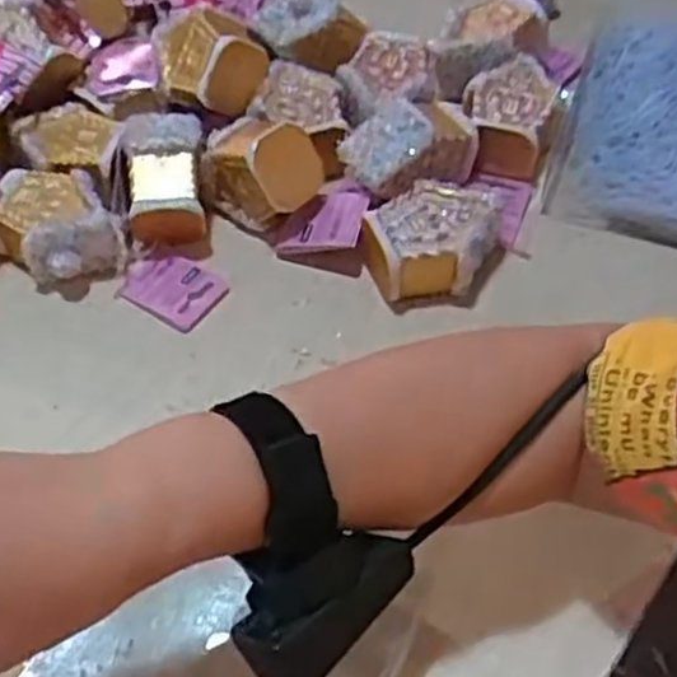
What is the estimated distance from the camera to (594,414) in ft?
1.232

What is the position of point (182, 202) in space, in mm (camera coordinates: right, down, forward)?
(-98, -85, 568)

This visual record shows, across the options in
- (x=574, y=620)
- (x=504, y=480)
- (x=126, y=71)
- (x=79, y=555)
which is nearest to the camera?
(x=79, y=555)

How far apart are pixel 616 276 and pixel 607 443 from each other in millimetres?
256

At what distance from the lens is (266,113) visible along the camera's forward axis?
627 mm

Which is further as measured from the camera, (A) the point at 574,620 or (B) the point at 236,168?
(B) the point at 236,168

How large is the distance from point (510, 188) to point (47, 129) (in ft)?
1.050

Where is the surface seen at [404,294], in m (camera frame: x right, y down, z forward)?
(0.040, -0.028, 0.571)

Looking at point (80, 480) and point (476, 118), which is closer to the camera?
point (80, 480)

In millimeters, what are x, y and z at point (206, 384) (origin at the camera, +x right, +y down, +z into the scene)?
(-78, 27, 543)

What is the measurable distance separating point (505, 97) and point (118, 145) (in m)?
0.264

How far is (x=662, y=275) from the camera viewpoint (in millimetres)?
597

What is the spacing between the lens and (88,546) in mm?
291

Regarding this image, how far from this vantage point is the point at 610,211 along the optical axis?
608 millimetres

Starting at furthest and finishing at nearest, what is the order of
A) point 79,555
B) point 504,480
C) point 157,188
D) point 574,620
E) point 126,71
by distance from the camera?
1. point 126,71
2. point 157,188
3. point 574,620
4. point 504,480
5. point 79,555

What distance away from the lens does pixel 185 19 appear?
0.621 m

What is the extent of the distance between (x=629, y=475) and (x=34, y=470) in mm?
224

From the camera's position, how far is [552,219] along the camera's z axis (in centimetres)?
61.5

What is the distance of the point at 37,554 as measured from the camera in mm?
282

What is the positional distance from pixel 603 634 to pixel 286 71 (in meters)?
0.414

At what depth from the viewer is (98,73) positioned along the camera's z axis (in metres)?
0.658

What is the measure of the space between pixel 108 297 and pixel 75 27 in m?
0.219

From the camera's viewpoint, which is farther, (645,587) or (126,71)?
(126,71)
